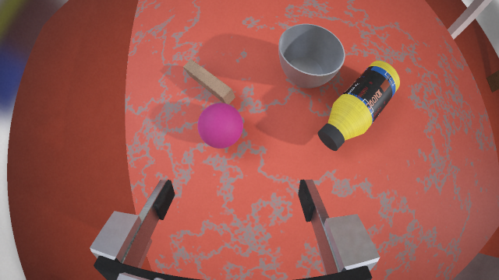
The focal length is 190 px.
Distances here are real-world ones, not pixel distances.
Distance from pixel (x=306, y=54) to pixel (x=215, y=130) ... 169 mm
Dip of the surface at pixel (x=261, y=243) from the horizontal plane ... 0°
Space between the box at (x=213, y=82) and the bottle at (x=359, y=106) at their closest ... 112 mm
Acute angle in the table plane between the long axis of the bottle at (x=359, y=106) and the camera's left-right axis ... 42°
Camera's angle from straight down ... 13°
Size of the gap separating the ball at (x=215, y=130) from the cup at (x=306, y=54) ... 73 mm
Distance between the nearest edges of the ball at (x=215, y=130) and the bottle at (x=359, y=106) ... 85 mm
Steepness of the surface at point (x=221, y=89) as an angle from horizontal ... 1°
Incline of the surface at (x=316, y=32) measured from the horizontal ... 87°
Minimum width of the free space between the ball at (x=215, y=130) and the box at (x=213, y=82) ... 8 mm
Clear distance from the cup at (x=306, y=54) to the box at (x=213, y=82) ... 66 mm
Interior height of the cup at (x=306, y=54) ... 55 mm
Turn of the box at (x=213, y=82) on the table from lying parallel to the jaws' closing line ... 42°
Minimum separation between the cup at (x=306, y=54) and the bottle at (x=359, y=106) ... 22 mm
